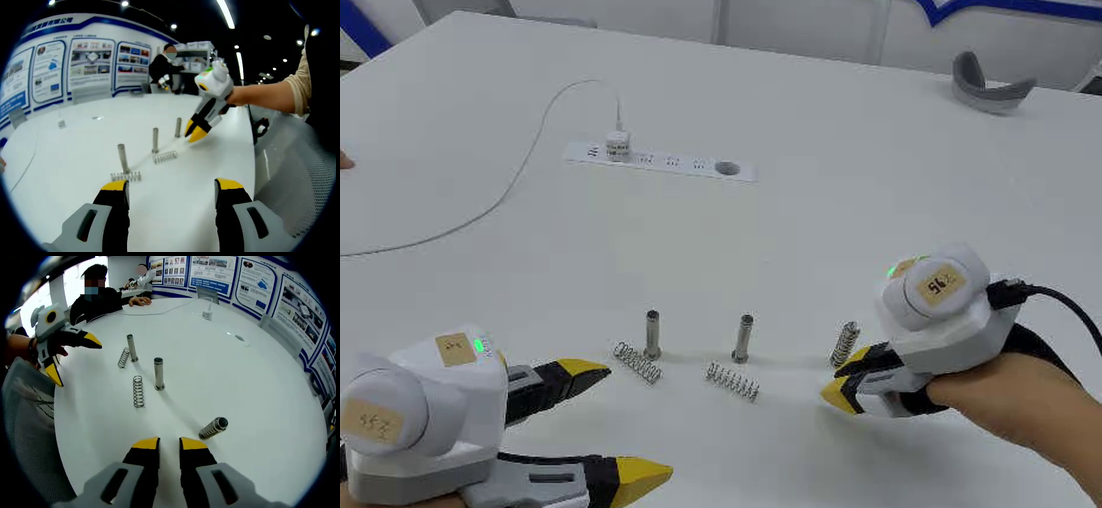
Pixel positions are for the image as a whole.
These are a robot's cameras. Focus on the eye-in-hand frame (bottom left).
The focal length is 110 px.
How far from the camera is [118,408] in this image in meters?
0.154

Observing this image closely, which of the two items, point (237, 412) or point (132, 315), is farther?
point (132, 315)

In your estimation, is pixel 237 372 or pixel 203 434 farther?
pixel 237 372

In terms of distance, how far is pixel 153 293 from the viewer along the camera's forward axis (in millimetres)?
2981

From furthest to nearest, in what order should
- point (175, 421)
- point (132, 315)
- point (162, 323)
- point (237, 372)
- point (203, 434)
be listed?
1. point (132, 315)
2. point (162, 323)
3. point (237, 372)
4. point (175, 421)
5. point (203, 434)

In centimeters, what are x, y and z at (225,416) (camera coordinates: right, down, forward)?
(8.8, 4.9, 15.5)

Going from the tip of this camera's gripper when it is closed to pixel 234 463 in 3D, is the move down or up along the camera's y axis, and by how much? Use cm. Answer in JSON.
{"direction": "down", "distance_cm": 4.9}

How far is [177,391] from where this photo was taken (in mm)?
178

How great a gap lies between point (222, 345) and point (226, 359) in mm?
69

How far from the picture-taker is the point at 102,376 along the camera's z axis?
0.189 metres

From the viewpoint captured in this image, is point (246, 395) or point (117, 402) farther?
point (246, 395)

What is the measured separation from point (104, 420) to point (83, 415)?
1.78 inches

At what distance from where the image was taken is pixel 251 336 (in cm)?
38.0

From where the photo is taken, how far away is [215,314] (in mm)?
491

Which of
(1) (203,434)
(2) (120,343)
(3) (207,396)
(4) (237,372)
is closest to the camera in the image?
(1) (203,434)

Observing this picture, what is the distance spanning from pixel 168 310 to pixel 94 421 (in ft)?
1.764

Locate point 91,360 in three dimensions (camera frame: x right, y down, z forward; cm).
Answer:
(-19.3, -6.3, 21.8)

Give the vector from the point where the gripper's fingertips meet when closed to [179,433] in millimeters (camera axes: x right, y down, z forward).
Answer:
(9, 2, 13)

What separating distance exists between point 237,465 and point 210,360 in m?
0.214

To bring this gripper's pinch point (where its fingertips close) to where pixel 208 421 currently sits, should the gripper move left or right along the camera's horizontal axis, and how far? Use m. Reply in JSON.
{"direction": "right", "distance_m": 0.053}

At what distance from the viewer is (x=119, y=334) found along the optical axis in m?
0.289

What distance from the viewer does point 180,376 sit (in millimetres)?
198

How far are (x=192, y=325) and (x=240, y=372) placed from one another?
23.8 centimetres

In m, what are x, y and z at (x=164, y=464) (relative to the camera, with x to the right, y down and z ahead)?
(-0.007, 0.098, 0.113)

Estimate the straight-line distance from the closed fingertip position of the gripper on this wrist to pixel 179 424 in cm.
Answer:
2.4

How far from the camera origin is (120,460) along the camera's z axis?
0.109 metres

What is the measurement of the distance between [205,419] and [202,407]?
0.020 meters
